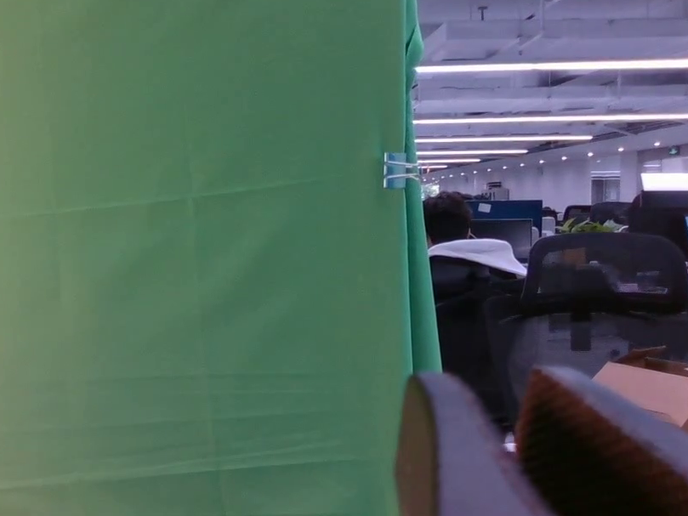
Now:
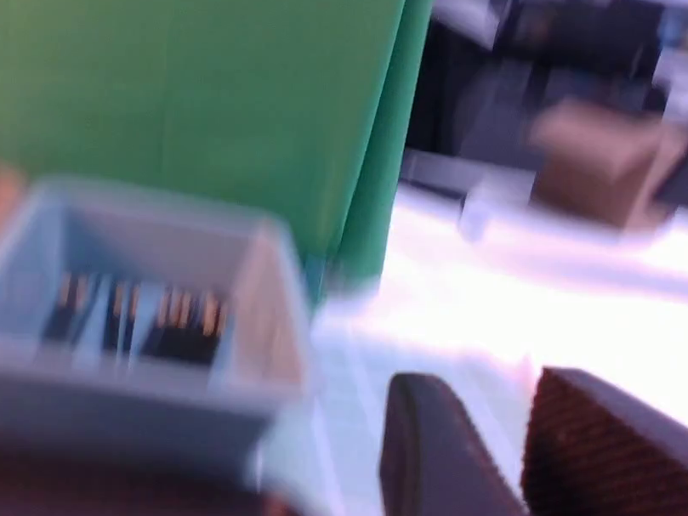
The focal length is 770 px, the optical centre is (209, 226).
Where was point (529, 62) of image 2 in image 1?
[567, 312]
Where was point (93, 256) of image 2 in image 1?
out of view
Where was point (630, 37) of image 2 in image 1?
[656, 266]
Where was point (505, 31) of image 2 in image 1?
[533, 285]
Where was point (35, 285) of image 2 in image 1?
out of view
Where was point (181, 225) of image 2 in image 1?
out of view
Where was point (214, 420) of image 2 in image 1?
out of view
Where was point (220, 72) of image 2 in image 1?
[263, 430]
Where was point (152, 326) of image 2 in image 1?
out of view
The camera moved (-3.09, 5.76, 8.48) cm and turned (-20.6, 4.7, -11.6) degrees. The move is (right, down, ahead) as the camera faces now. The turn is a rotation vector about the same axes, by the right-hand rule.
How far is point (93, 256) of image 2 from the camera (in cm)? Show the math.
Match in image 1: out of view, so can't triangulate
Estimated depth ≈ 69.3 cm
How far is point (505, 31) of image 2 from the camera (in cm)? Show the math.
Match in image 1: (533, 285)
Lens distortion: small
Without the rotation = (533, 285) rotated by (20.6, -4.7, 11.6) degrees = (477, 65)
Parallax in y = 65 − 31 = 34 px
Pixels from centre = 65 − 226 = -161 px
Depth = (focal length × move down − pixels from centre × move ahead) ÷ parallax = (770 × 5.76 − (-161) × 8.48) ÷ 34 = (4435.2 − (-1365.28)) ÷ 34 = 5800.48 ÷ 34 = 170.6 cm
